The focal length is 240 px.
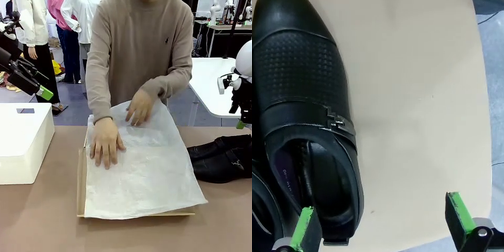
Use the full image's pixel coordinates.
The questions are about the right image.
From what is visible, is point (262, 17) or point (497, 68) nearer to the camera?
point (262, 17)

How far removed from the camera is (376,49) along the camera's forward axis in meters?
0.265

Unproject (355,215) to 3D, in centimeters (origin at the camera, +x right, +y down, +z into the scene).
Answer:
(-2.2, 8.4, 21.7)

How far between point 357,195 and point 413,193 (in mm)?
120

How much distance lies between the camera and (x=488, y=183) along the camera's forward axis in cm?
32.9

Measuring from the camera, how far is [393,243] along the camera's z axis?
12.92 inches

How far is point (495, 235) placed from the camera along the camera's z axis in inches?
3.56

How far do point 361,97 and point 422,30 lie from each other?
0.108 metres

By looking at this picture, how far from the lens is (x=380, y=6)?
25.4 cm

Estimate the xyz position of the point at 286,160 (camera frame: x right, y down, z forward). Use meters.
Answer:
(-0.080, 0.030, 0.200)

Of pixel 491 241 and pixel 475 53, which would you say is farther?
pixel 475 53

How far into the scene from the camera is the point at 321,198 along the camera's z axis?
0.720 ft

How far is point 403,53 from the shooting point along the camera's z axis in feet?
0.886

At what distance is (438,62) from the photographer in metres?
0.278

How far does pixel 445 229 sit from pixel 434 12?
30.6 cm

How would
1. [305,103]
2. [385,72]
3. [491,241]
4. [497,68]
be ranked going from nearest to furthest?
[491,241]
[305,103]
[385,72]
[497,68]

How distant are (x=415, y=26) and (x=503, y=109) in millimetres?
1241

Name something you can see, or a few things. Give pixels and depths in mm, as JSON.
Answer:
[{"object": "shoes", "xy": [302, 102], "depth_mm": 190}]
